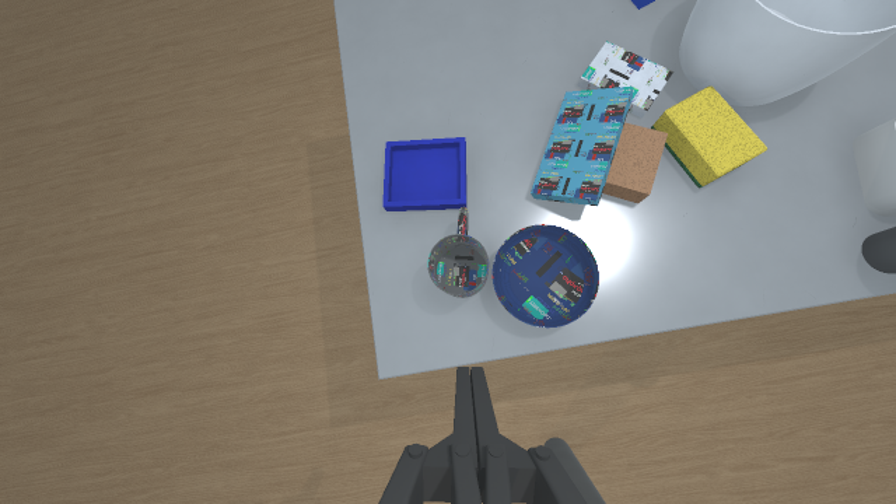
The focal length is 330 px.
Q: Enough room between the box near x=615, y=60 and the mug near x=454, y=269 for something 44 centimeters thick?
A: No.
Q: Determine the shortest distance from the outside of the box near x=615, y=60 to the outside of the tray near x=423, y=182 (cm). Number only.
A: 18
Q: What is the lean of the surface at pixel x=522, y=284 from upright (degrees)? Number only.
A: 90
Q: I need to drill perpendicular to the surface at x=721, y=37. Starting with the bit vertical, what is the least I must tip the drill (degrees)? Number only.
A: 87
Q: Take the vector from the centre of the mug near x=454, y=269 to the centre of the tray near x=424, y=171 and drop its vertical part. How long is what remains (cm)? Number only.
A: 15
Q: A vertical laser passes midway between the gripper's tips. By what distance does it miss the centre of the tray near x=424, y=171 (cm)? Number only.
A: 24
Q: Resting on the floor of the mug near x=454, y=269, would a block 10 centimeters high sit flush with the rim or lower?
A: No.
